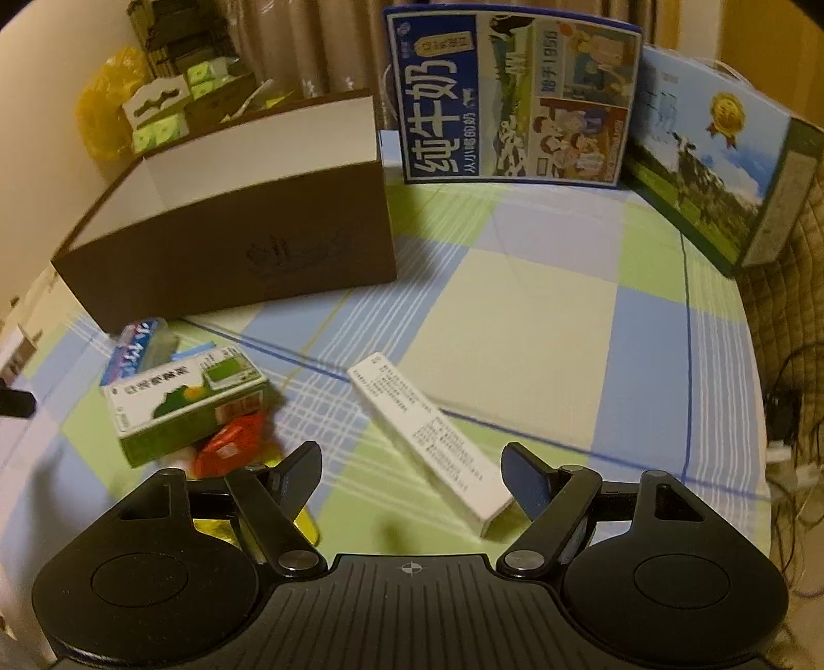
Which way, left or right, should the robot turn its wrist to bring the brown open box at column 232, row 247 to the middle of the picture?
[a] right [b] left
b
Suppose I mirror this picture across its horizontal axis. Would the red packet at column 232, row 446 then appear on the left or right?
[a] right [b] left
b
